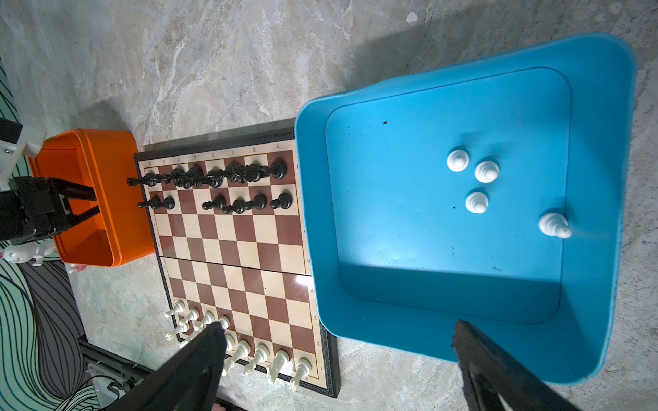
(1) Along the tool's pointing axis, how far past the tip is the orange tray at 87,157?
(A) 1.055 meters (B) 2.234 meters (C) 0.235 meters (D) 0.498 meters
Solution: (C)
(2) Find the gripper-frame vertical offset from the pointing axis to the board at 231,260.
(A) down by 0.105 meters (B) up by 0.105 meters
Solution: (A)
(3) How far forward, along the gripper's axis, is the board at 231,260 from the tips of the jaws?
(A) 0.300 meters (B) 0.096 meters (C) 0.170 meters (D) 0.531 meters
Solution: (C)
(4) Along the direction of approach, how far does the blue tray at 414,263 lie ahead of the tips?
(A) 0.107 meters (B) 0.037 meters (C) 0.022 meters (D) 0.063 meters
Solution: (A)
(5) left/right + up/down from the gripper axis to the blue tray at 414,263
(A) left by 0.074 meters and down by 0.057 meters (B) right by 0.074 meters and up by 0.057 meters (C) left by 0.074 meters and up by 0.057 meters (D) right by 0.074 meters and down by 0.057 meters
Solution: (D)
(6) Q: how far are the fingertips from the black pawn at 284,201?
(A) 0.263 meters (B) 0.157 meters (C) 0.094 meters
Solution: (B)
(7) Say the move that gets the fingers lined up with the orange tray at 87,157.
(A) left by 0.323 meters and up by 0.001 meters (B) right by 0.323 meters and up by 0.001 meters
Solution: (A)
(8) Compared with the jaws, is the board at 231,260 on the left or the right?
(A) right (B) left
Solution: (B)
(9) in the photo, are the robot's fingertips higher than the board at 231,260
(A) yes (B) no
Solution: (B)
